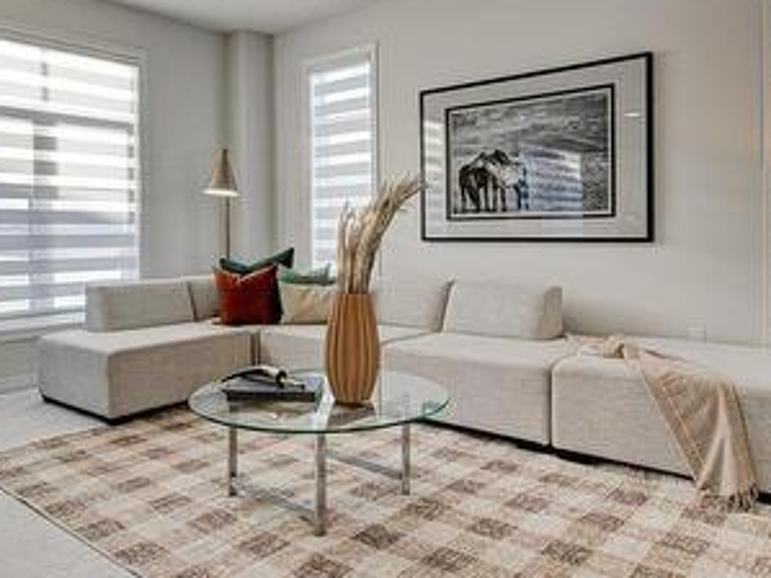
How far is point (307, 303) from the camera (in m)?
4.17
